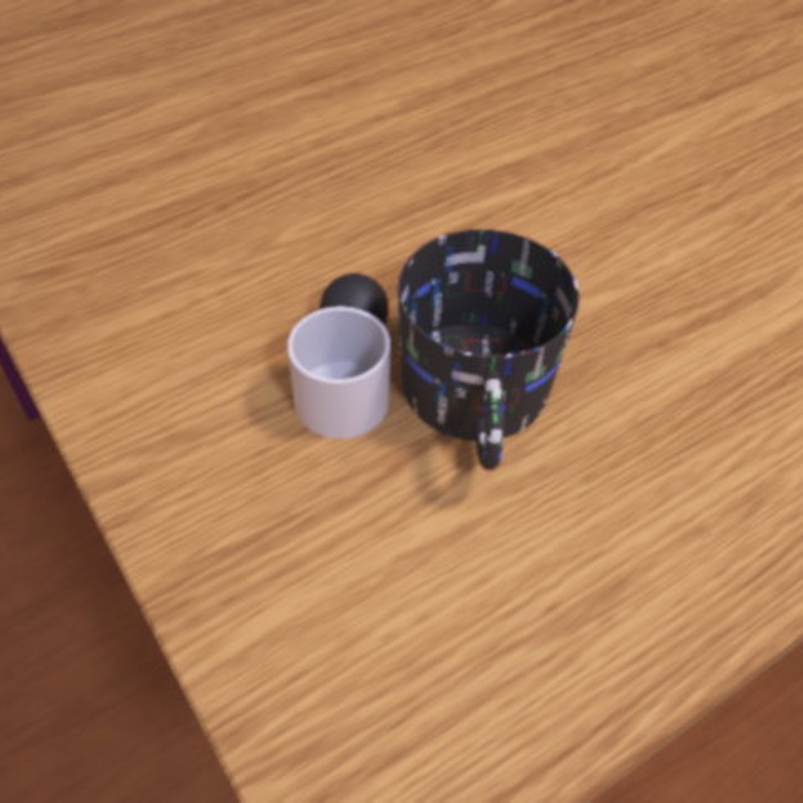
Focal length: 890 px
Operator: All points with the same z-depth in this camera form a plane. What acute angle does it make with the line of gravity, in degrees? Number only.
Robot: 52
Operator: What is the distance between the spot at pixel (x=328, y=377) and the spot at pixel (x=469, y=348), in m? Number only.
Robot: 0.090
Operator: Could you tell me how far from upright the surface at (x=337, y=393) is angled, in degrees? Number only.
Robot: 0
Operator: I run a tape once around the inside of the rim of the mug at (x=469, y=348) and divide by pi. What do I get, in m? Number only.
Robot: 0.096
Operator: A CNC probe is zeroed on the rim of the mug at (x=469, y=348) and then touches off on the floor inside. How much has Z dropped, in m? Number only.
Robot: 0.074
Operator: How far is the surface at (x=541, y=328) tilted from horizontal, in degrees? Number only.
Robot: 86
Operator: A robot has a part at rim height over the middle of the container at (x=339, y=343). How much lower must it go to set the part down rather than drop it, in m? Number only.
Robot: 0.045
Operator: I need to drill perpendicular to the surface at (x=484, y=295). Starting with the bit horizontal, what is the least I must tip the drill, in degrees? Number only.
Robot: 3
